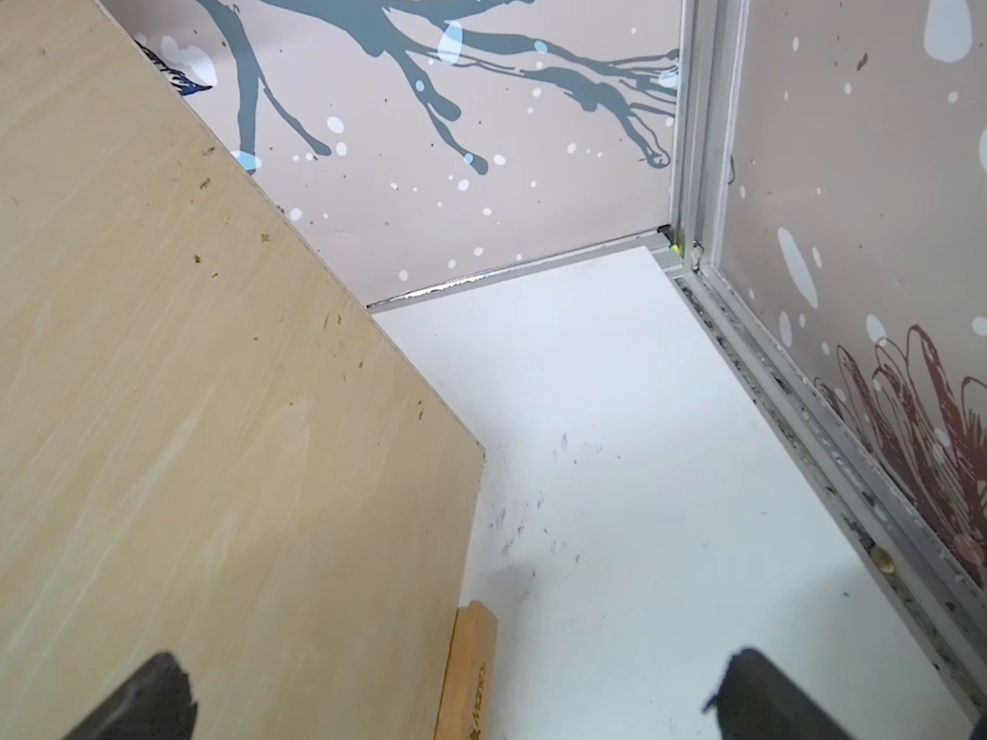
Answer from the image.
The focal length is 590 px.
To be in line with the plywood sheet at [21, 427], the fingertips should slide 12.4 cm to the left.
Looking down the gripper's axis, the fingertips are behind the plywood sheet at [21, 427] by 7.6 cm.
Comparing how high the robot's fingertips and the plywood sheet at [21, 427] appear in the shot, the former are lower.
